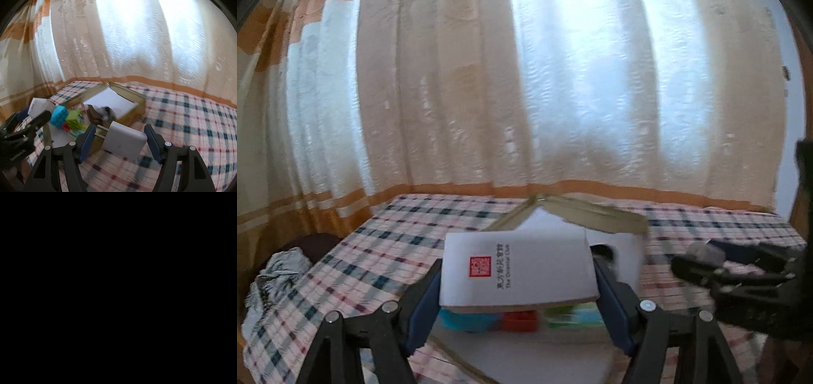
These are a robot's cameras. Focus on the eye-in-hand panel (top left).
Q1. Does the gap between the lens and the plaid sheet located at (192, 118) exceed 0.33 m?
A1. No

Q2. what's the real distance the plaid sheet located at (192, 118) to the white plug-in charger located at (124, 140)
Tell me briefly.
A2. Approximately 0.241 m.

Q3. The carton located at (133, 116) nearer to the lens than the white plug-in charger located at (124, 140)?
A3. No

Q4. What depth would a depth sensor at the camera report for the blocks located at (59, 115)? Tell me briefly.
A4. Estimated at 0.215 m.

